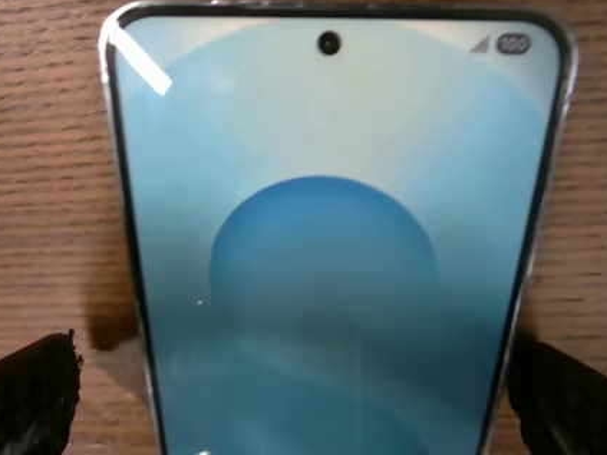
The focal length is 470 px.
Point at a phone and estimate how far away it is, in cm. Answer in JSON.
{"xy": [336, 129], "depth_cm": 8.1}
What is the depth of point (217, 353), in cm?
9.8
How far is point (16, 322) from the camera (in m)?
0.104
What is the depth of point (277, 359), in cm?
9.8
